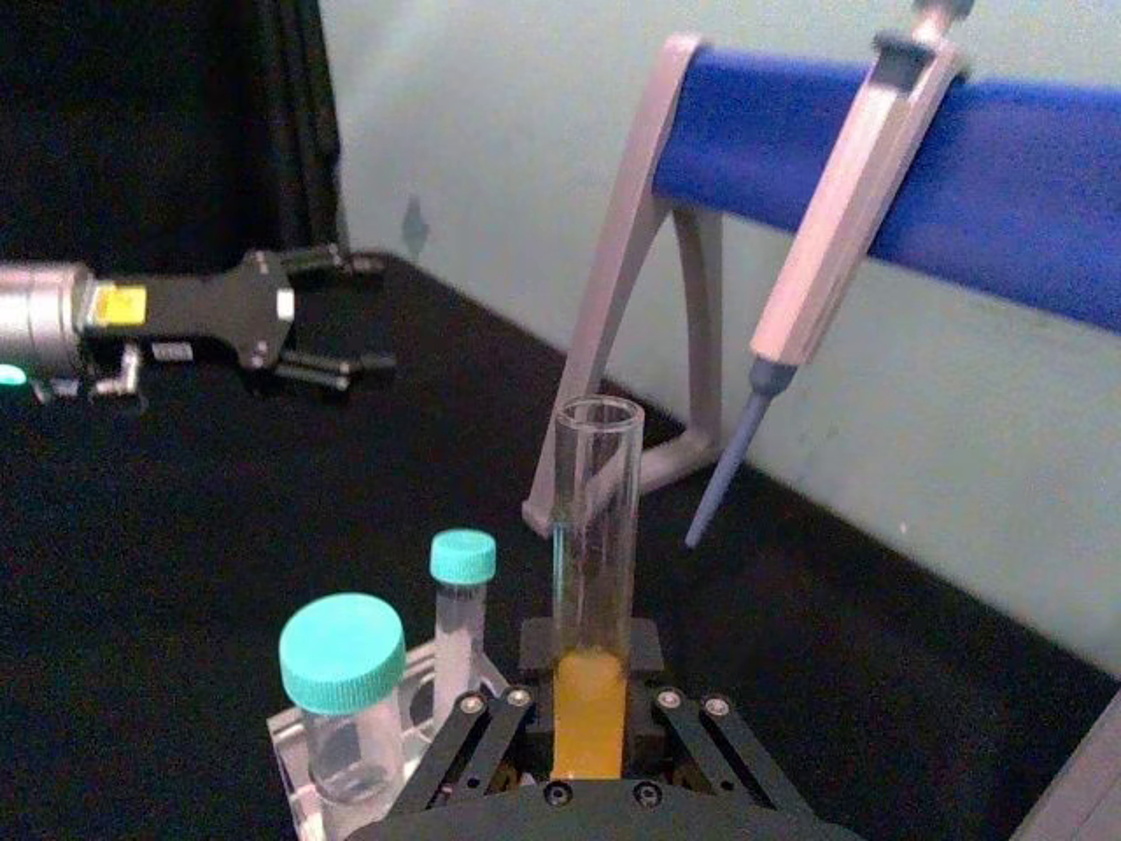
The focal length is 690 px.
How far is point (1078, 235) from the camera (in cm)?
21.6
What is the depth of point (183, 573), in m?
0.376
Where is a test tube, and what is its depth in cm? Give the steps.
Pixel: (592, 699)
Opposite edges: (554, 587), (631, 588)
Apparent size = sqrt((631 - 554)**2 + (588 - 587)**2) = 77 px
Physical size ~ 1.5 cm
Depth = focal length * physical size / apparent size = 690 * 1.5 / 77 = 13.4 cm
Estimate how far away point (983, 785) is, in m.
0.296
